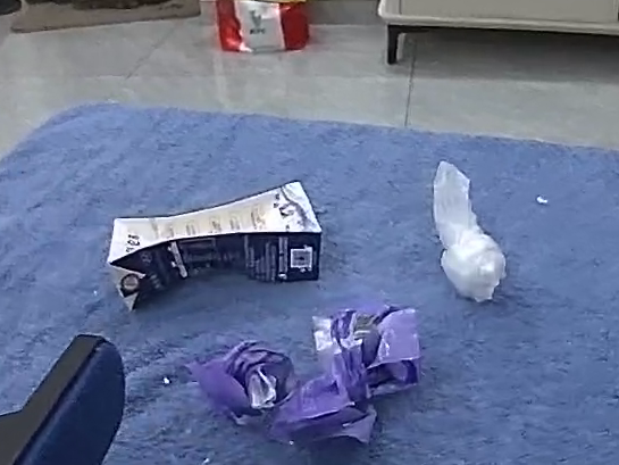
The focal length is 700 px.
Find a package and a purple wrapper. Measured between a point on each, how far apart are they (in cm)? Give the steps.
Package: at (268, 235), depth ≈ 41.4 cm
Purple wrapper: at (250, 379), depth ≈ 30.0 cm
Difference across the image ≈ 5.3 cm
Depth difference = 41.4 - 30.0 = 11.4 cm
Total distance = sqrt(difference across the image^2 + depth difference^2) = sqrt(5.3^2 + 11.4^2) = 12.6 cm
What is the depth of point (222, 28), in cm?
203.4
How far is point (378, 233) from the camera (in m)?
0.471
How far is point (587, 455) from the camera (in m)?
0.309
